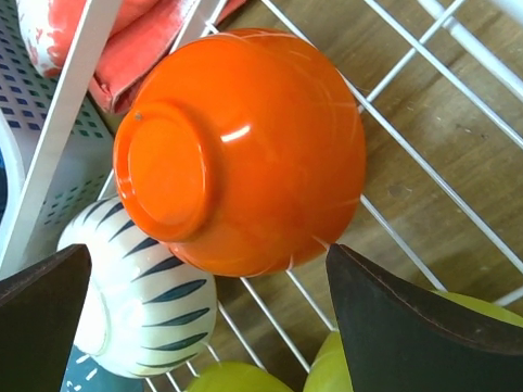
fingertip distance (the white ribbed bowl located at <149, 312>) (mm) = 76
L/R of the orange bowl located at <240, 143> w.r.t. gripper = right
gripper approach offset of the orange bowl located at <240, 143> (mm) = 25
